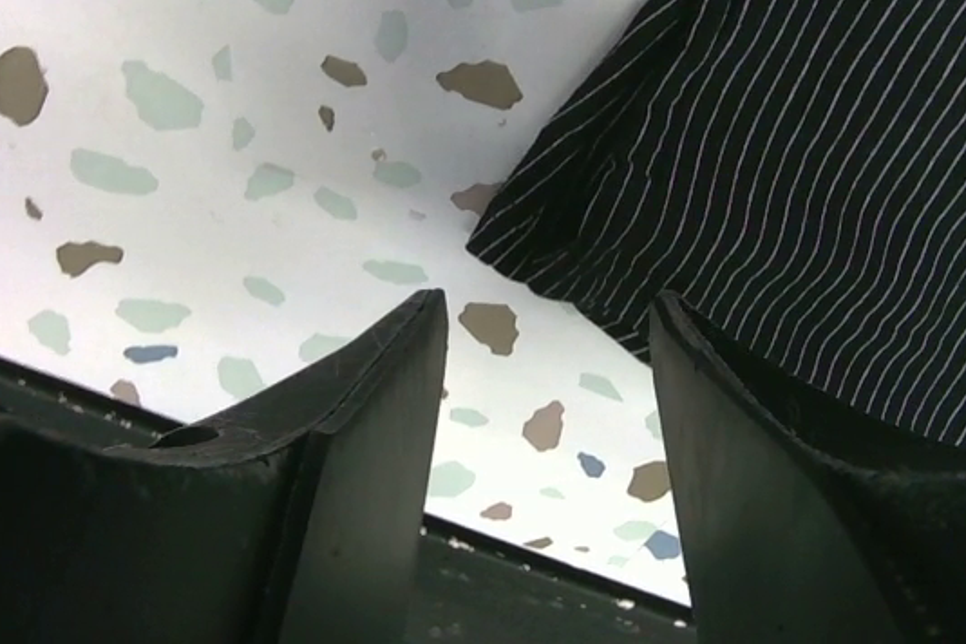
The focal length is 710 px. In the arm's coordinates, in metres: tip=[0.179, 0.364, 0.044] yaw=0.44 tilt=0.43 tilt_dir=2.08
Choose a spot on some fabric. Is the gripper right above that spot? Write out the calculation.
Fabric: at (845, 136)
Spot straight below the gripper: (549, 245)
Offset right in the image ~ 0.066 m
Offset up in the image ~ 0.028 m
Image right, in the arm's axes = (cos(yaw), sin(yaw)) = (cos(0.44), sin(0.44)) = (0.905, 0.426)
Image up, in the arm's axes = (-sin(yaw), cos(yaw)) = (-0.426, 0.905)
Move = offset right * image right + offset up * image up = 0.066 * (0.905, 0.426) + 0.028 * (-0.426, 0.905) = (0.048, 0.053) m
New position = tip + move = (0.179, 0.364) + (0.048, 0.053) = (0.227, 0.417) m
Distance to move = sqrt(0.048**2 + 0.053**2) = 0.072 m
Lined up (within 0.02 m)? 0.072 >= 0.02, so no
